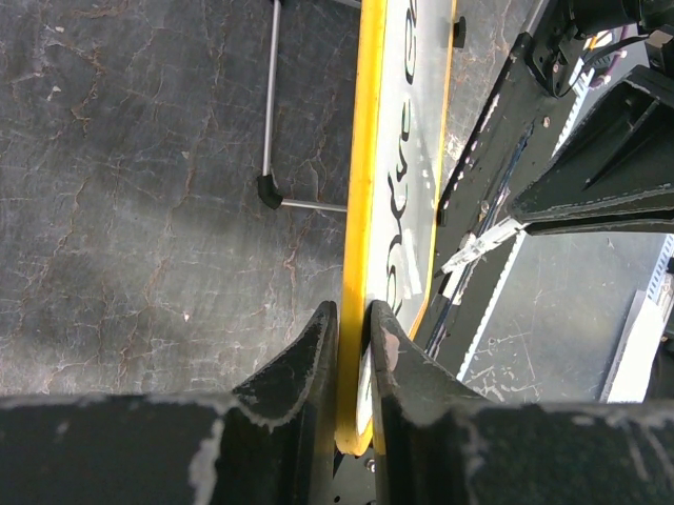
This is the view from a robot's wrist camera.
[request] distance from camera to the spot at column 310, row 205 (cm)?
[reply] approx. 34.3 centimetres
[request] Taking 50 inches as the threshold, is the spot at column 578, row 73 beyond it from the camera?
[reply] no
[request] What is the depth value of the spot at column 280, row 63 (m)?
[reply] approx. 0.319 metres
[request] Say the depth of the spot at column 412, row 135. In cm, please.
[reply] approx. 18.1 centimetres
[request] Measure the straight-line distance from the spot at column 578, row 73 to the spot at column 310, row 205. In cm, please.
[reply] approx. 38.6 centimetres
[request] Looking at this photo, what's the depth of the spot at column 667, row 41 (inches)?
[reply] approx. 7.1 inches
